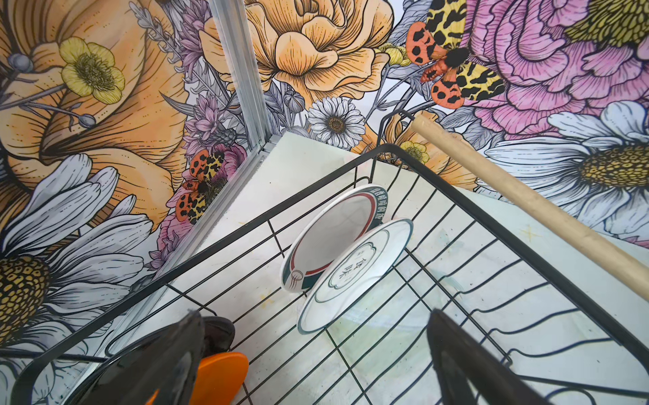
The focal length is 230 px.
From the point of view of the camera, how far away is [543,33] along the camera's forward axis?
265 mm

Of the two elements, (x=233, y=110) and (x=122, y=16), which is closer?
(x=122, y=16)

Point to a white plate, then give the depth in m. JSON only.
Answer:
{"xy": [354, 277], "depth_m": 0.308}

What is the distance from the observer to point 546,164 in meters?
0.367

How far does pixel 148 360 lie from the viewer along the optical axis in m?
0.067

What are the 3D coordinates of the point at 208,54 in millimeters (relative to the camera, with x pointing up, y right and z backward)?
(224, -183, -387)

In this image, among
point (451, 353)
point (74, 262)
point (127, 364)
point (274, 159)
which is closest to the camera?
point (451, 353)

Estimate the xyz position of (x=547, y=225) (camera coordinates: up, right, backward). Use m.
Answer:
(-0.026, 0.207, -0.204)

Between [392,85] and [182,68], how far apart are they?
0.336 metres

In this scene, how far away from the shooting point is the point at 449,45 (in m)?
0.309

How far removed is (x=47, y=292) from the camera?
10.95 inches

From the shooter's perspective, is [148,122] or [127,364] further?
[148,122]

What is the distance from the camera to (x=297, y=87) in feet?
1.516

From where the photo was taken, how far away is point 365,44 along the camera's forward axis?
35.1cm

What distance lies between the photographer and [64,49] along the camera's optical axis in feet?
0.752

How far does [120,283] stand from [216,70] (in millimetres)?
371

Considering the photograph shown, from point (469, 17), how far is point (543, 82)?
0.416 ft

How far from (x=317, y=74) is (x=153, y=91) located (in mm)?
263
